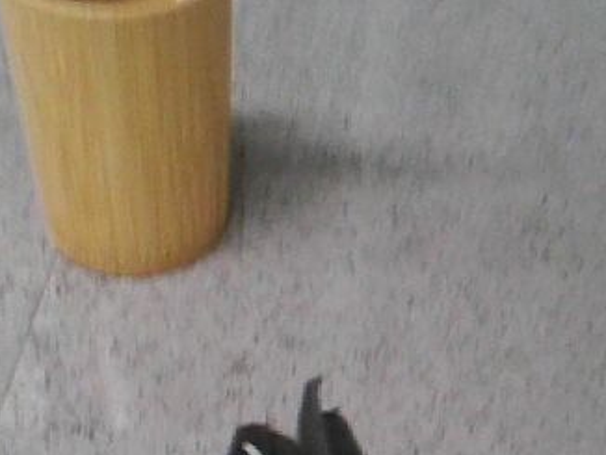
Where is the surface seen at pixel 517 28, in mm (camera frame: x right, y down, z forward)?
(121, -112, 523)

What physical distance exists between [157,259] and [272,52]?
17.0 centimetres

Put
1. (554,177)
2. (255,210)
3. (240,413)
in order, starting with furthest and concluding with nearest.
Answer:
(554,177) > (255,210) > (240,413)

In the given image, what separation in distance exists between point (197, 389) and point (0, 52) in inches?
9.40

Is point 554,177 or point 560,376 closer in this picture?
point 560,376

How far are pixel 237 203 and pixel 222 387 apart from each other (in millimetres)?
99

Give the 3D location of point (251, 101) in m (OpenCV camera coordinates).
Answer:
(-0.026, -0.064, 0.463)

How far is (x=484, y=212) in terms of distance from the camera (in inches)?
16.37

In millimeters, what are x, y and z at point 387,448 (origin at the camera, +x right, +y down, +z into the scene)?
(30, 79, 328)

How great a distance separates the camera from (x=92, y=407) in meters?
0.334

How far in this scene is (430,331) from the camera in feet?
1.204

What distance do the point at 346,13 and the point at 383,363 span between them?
0.243 m

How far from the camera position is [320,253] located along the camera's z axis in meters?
0.392

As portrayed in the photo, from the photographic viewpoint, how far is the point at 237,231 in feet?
1.310

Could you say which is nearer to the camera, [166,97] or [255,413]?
[166,97]

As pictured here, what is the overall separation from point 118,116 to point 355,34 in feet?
0.755

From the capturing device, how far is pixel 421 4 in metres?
0.535

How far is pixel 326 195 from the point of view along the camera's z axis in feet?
1.369

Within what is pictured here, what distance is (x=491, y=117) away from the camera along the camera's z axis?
463 mm

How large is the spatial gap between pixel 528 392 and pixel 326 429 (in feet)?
0.840

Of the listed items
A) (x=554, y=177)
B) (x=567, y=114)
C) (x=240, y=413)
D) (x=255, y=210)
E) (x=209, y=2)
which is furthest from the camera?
(x=567, y=114)

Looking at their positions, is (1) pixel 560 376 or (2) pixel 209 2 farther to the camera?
(1) pixel 560 376

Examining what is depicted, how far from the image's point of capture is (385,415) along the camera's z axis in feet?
1.110
